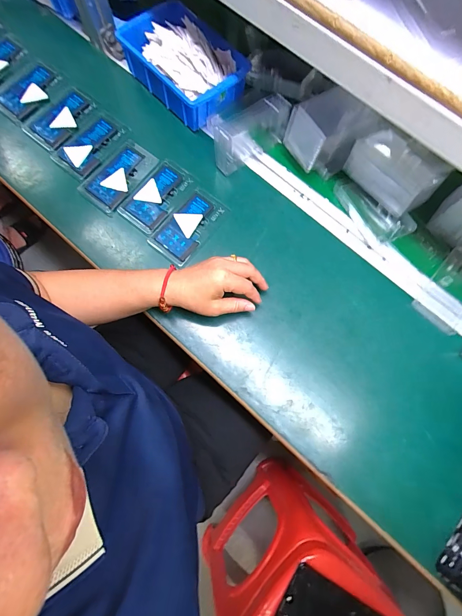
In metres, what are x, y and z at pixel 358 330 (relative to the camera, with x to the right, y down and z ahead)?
(0.193, 0.035, 0.468)

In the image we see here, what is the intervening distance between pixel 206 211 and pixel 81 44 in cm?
44.9

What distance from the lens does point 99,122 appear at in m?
0.54

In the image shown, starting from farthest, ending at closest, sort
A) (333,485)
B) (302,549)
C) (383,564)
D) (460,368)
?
(383,564)
(302,549)
(460,368)
(333,485)

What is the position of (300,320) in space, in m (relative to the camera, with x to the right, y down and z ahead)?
(0.107, 0.020, 0.473)

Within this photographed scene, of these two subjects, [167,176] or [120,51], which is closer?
[167,176]

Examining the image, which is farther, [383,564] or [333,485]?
[383,564]

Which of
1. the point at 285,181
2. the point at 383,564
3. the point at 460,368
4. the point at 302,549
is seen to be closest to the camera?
the point at 460,368

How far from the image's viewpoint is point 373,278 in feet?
1.63

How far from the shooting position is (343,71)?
1.099 feet

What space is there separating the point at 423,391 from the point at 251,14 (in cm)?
54.3

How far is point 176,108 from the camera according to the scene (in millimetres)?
533

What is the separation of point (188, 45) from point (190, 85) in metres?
0.06

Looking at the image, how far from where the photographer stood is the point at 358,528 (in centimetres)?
101.1

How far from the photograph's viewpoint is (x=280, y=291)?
1.587 feet

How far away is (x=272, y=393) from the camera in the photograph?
44.7 centimetres

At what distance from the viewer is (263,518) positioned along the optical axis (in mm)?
1010

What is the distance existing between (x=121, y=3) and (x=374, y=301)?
0.80 metres

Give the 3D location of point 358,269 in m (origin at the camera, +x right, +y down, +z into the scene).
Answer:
(0.206, -0.063, 0.497)

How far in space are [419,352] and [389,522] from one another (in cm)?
23.7

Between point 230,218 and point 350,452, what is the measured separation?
1.283 feet

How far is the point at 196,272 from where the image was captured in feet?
1.34
